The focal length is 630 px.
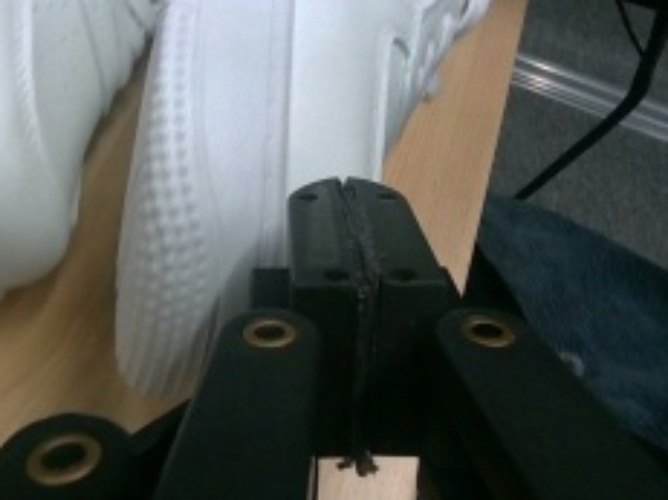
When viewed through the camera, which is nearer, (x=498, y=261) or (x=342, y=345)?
(x=342, y=345)

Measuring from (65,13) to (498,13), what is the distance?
0.22 metres

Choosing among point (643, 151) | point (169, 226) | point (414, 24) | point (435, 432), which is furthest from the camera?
point (643, 151)

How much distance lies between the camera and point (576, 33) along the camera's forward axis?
1.32 m

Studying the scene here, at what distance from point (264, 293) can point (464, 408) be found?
35mm

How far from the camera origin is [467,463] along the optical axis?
7.2cm

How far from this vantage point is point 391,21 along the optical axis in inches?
6.56

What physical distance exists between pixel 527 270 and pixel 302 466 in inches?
10.60

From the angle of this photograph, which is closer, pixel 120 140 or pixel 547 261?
pixel 120 140

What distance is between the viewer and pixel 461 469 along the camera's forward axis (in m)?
0.07

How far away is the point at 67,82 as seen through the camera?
166mm

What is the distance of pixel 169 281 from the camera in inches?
4.68

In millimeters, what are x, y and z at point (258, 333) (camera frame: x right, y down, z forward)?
(-9, 10, 76)

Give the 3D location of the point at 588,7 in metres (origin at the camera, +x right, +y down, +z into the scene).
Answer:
(0.551, -0.530, 1.377)

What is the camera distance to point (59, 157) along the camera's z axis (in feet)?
0.52

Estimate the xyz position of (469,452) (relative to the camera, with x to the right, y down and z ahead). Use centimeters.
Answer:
(1.4, 2.1, 6.7)

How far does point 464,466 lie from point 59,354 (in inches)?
5.91

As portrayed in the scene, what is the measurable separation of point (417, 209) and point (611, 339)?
0.14 m

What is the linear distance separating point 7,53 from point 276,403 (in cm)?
12.4

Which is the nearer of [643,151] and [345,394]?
[345,394]

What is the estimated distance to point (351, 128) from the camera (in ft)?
0.48

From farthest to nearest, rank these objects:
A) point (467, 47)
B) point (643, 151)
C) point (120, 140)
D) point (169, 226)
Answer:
point (643, 151) → point (467, 47) → point (120, 140) → point (169, 226)

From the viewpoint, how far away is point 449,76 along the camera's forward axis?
28.1 cm
